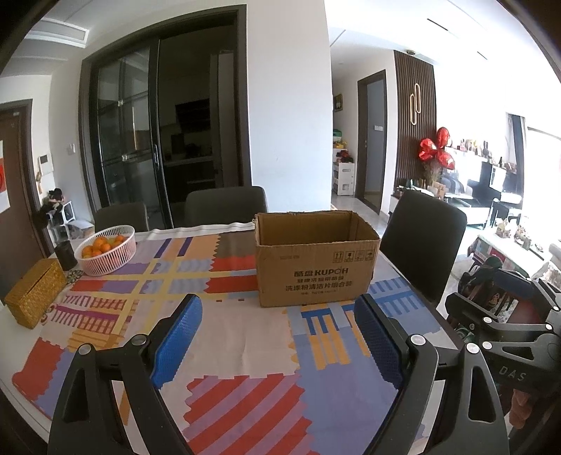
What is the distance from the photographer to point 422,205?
75.4 centimetres

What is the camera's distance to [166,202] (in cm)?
159.4

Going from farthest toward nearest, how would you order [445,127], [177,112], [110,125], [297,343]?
[177,112] > [445,127] > [110,125] > [297,343]

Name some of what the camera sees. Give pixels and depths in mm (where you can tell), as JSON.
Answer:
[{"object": "patterned tablecloth", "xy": [224, 336], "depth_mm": 359}, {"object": "woven tissue box", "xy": [35, 292]}, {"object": "open brown cardboard box", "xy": [316, 259], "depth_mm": 371}, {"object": "dark cup", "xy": [66, 254]}]

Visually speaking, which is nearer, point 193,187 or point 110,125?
point 110,125

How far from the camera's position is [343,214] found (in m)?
0.486

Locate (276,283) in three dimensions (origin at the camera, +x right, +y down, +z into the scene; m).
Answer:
(-0.002, 0.084, 0.393)

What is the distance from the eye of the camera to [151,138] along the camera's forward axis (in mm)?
1350

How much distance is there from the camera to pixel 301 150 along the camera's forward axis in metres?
1.431

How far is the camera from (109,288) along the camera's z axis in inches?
17.94

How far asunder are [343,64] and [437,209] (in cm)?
341.7

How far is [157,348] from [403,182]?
2896 mm

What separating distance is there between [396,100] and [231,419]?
292.8cm

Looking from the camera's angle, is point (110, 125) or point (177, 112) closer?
point (110, 125)

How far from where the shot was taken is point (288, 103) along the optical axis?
126.6 centimetres

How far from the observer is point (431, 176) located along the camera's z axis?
2.158 meters

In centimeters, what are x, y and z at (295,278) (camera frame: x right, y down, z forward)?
(3.2, 7.4, 38.9)

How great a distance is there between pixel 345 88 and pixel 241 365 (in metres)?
4.374
